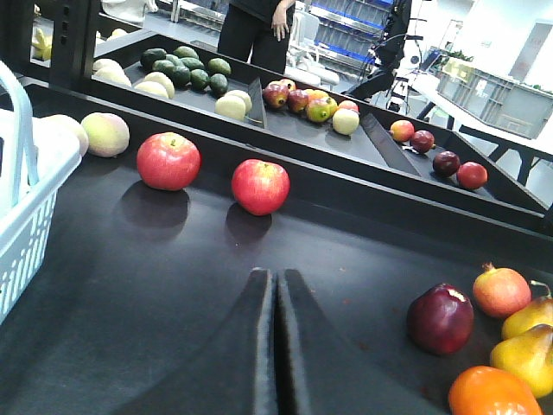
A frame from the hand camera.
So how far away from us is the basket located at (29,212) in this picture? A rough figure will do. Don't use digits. Thirty-two centimetres
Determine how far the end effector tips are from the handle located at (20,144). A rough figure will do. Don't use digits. Twenty-five centimetres
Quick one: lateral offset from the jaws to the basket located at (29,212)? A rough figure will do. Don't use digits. Left eighteen centimetres
